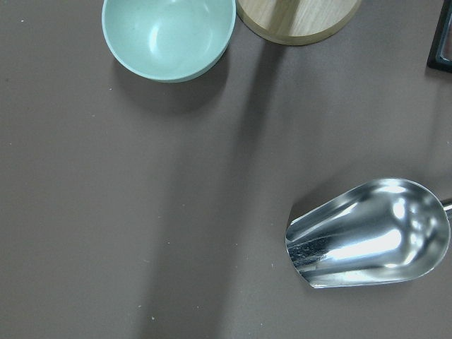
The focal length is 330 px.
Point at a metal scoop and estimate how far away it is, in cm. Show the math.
Pixel: (370, 234)
Endpoints: (365, 183), (373, 285)
Apparent size = √((373 − 365)² + (285 − 183)²) = 102 px
Physical size ≈ 10.2 cm
Distance = focal length × physical size / apparent size = 330 × 10.2 / 102 = 33.0 cm
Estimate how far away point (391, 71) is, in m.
0.35
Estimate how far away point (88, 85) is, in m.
0.38
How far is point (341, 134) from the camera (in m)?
0.35
